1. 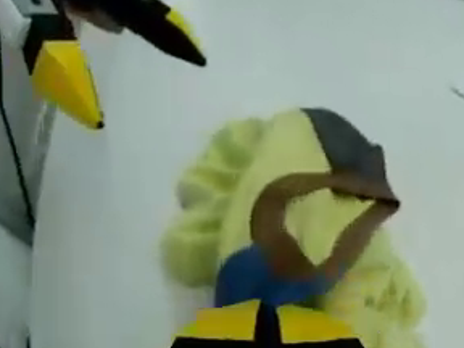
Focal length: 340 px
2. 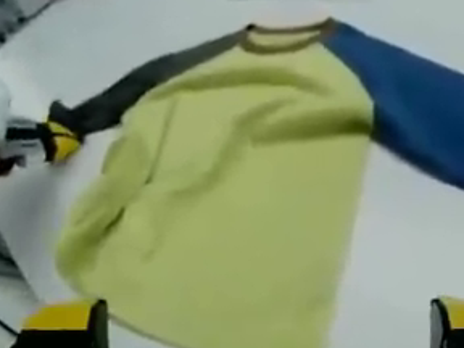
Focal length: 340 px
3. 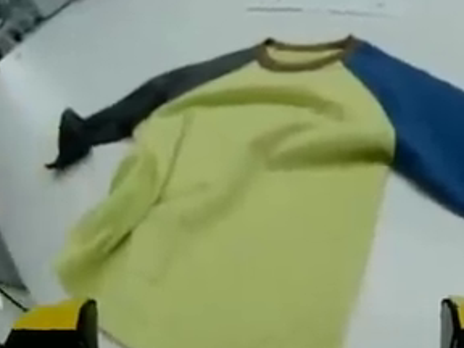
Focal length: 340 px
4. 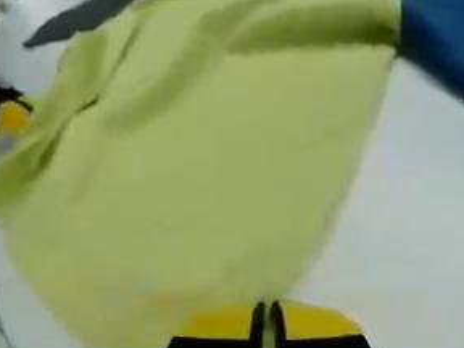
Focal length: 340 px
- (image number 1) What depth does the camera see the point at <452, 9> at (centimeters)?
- Around 77.6 cm.
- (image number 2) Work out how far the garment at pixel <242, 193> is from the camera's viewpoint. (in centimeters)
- Around 29.0 cm.
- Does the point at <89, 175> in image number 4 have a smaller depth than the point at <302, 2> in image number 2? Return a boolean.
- True
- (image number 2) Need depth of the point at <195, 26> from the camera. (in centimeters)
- Around 56.3 cm.
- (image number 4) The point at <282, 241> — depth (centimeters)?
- Around 13.4 cm.
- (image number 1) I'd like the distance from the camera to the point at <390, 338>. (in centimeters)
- Around 18.6 cm.
